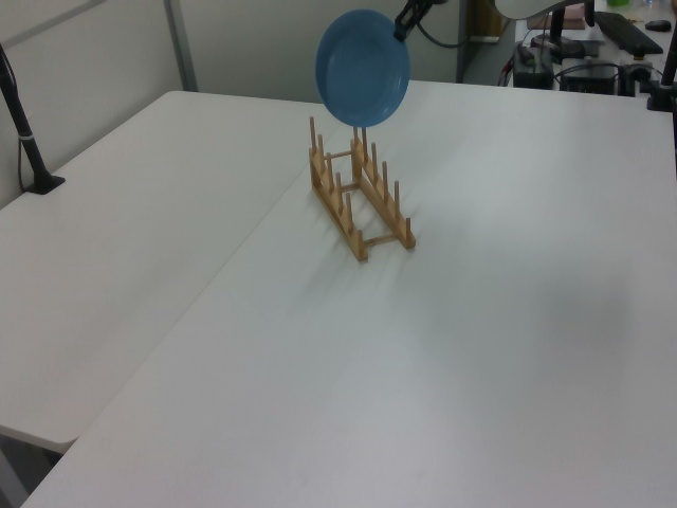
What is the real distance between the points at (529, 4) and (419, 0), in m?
0.22
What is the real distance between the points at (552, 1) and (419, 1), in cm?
24.1
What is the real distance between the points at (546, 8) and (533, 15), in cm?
1.9
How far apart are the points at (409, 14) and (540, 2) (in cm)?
24.8
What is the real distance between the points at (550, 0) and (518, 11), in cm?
4.2
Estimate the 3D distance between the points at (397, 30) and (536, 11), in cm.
31.9
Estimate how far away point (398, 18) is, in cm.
105.7
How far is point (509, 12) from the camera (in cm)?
89.2
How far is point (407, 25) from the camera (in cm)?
105.8
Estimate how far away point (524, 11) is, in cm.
88.4
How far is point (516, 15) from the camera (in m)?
0.89
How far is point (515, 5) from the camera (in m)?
0.88
